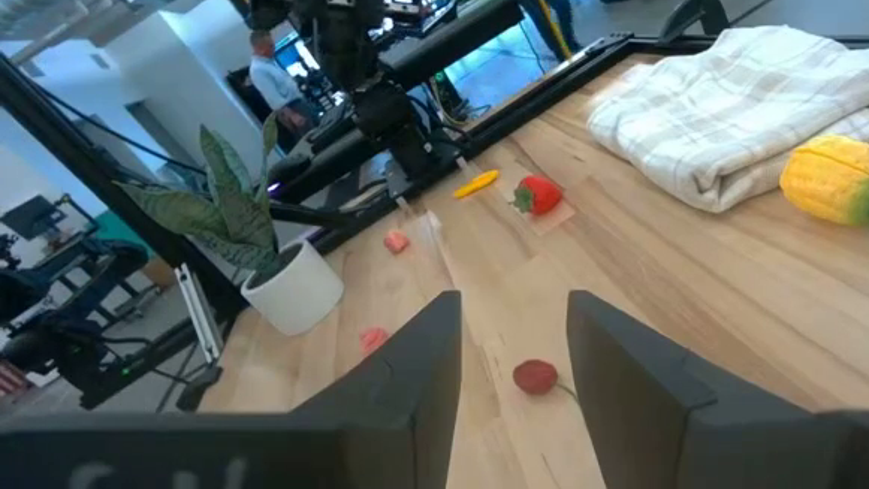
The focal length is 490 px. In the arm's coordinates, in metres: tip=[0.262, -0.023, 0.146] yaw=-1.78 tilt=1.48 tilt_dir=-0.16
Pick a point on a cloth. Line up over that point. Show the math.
Cloth: pixel (706, 121)
Where the gripper would land: below the image
Gap right in the image ≈ 0.136 m
Gap up in the image ≈ 0.313 m
Image right, in the arm's axes = (cos(yaw), sin(yaw)) = (cos(-1.78), sin(-1.78)) = (-0.208, -0.978)
Image up, in the arm's axes = (-sin(yaw), cos(yaw)) = (0.978, -0.208)
Move = gap right × image right + gap up × image up = 0.136 × (-0.208, -0.978) + 0.313 × (0.978, -0.208) = (0.278, -0.198) m
New position = tip + move = (0.262, -0.023) + (0.278, -0.198) = (0.540, -0.221) m
Distance to move = √(0.278² + (-0.198)²) = 0.341 m
Lined up before the move (within 0.02 m)? 0.341 ≥ 0.02, so no
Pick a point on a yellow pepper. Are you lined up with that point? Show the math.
Yellow pepper: pixel (842, 183)
Where the gripper would land: below the image
Gap right in the image ≈ 0.146 m
Gap up in the image ≈ 0.157 m
Image right, in the arm's axes = (cos(yaw), sin(yaw)) = (cos(-1.78), sin(-1.78)) = (-0.208, -0.978)
Image up, in the arm's axes = (-sin(yaw), cos(yaw)) = (0.978, -0.208)
Move = gap right × image right + gap up × image up = 0.146 × (-0.208, -0.978) + 0.157 × (0.978, -0.208) = (0.123, -0.175) m
New position = tip + move = (0.262, -0.023) + (0.123, -0.175) = (0.385, -0.198) m
Distance to move = √(0.123² + (-0.175)²) = 0.214 m
Lined up (within 0.02 m)? 0.214 ≥ 0.02, so no
